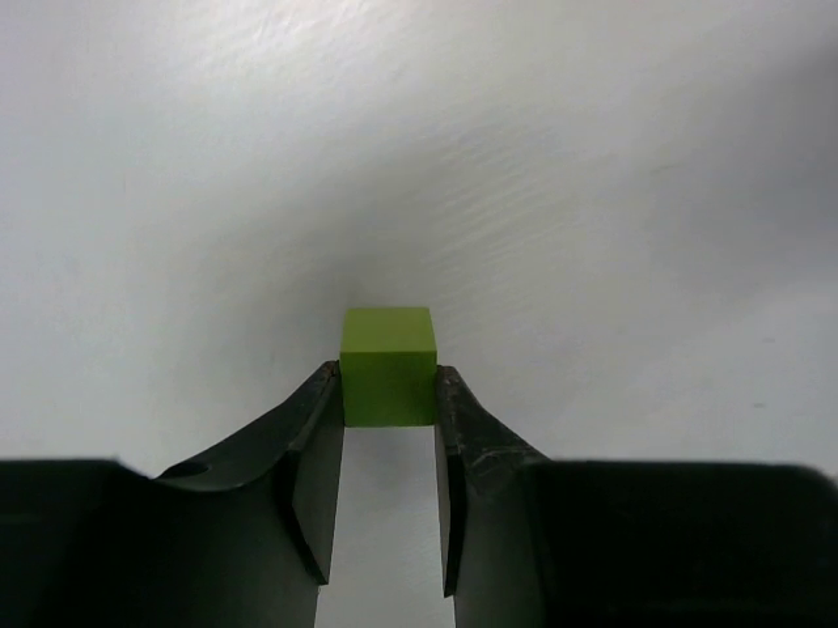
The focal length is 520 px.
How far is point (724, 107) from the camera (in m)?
0.184
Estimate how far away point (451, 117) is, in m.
0.174
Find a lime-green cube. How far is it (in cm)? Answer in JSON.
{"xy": [388, 347], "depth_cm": 13.3}
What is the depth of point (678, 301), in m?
0.212
